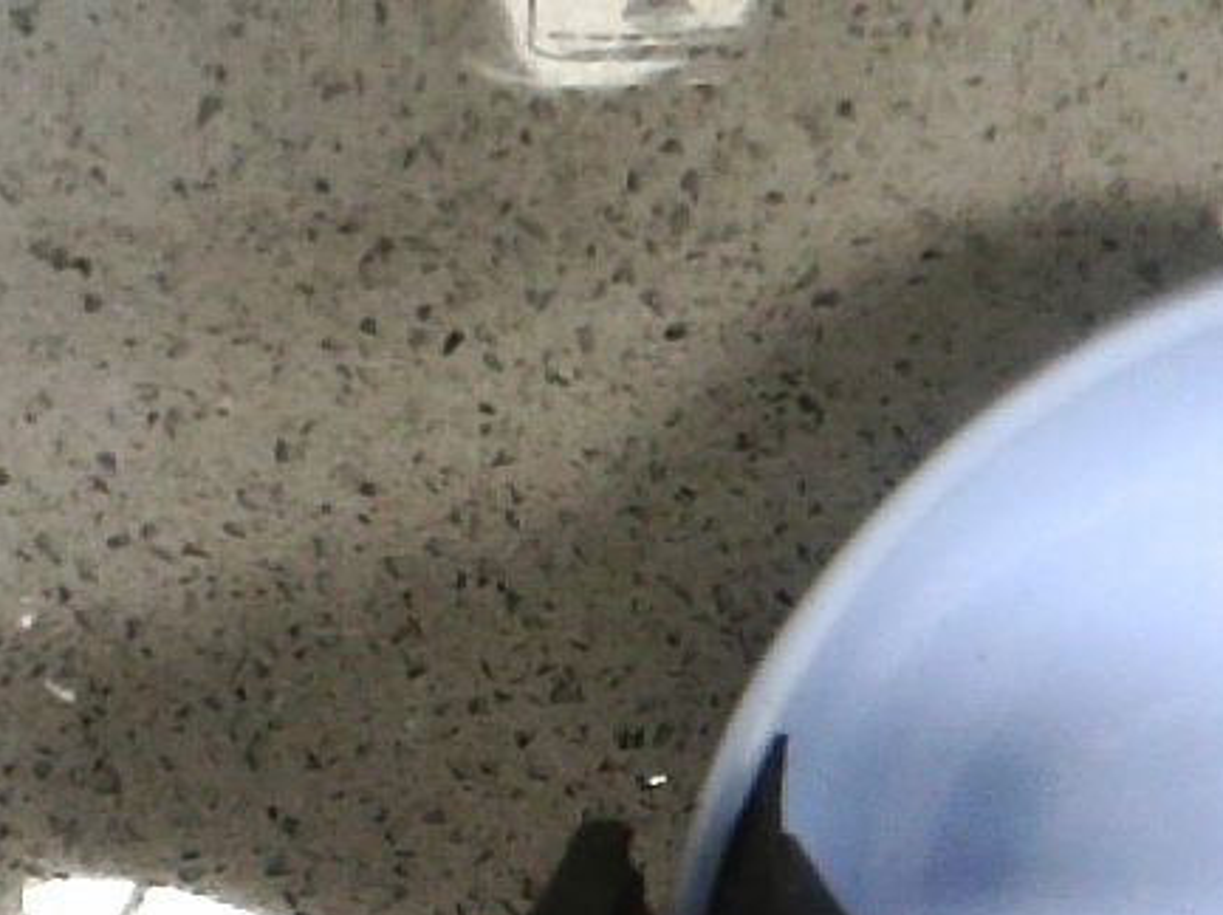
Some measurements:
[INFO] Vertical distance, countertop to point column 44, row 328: 0.000 meters
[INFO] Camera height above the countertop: 0.161 meters
